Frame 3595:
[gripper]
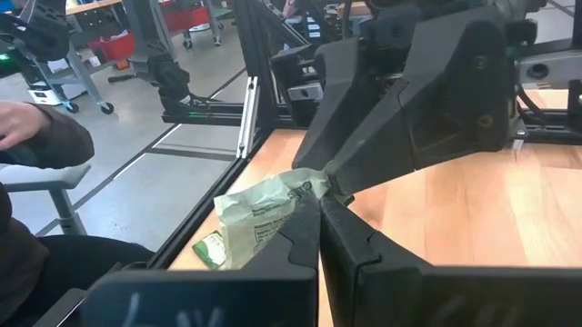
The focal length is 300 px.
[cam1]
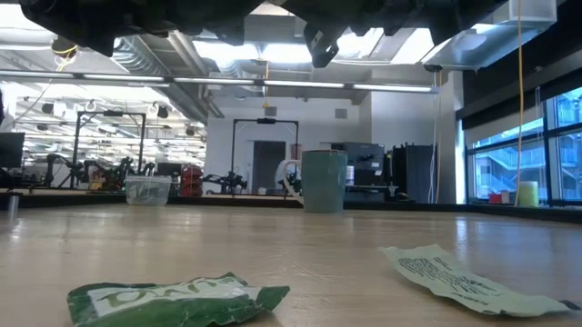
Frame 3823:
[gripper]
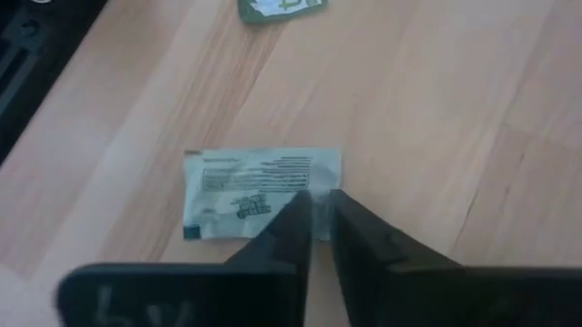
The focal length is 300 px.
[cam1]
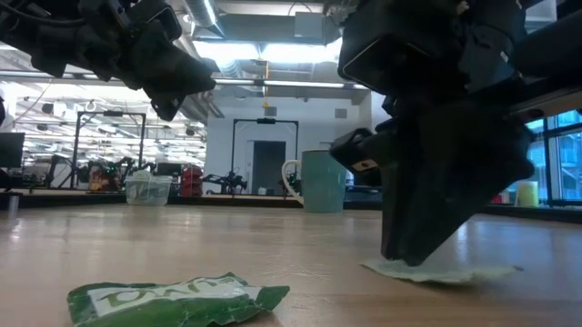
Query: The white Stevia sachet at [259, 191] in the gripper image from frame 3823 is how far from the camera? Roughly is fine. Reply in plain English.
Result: By my estimate, the white Stevia sachet at [259, 191] in the gripper image from frame 3823 is 91 millimeters from the camera.
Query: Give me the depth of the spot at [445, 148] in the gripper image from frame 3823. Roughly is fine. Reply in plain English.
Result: The spot at [445, 148] in the gripper image from frame 3823 has a depth from the camera of 89 millimeters.
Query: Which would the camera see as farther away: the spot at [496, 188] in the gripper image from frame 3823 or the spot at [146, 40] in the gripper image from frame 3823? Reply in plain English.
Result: Given the spot at [496, 188] in the gripper image from frame 3823 and the spot at [146, 40] in the gripper image from frame 3823, the farther one from the lens is the spot at [146, 40] in the gripper image from frame 3823.
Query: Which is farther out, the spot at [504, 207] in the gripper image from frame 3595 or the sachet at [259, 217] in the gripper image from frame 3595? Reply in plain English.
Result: Between the spot at [504, 207] in the gripper image from frame 3595 and the sachet at [259, 217] in the gripper image from frame 3595, the more distant from the lens is the spot at [504, 207] in the gripper image from frame 3595.
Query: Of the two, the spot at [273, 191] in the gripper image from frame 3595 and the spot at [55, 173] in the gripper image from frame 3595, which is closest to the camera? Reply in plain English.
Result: In the comparison between the spot at [273, 191] in the gripper image from frame 3595 and the spot at [55, 173] in the gripper image from frame 3595, the closer to the camera is the spot at [273, 191] in the gripper image from frame 3595.
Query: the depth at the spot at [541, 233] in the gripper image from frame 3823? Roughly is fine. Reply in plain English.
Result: The z-distance from the camera to the spot at [541, 233] in the gripper image from frame 3823 is 80 millimeters.
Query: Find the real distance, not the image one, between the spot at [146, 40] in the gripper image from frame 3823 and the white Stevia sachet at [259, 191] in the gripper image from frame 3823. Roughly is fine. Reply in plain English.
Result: A straight line from the spot at [146, 40] in the gripper image from frame 3823 to the white Stevia sachet at [259, 191] in the gripper image from frame 3823 would be 74 millimeters long.
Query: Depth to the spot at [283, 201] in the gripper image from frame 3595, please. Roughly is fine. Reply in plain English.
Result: Along the camera's viewing axis, the spot at [283, 201] in the gripper image from frame 3595 is 99 millimeters out.
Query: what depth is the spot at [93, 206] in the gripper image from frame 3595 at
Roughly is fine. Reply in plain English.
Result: Seen from the camera, the spot at [93, 206] in the gripper image from frame 3595 lies at a depth of 1950 millimeters.
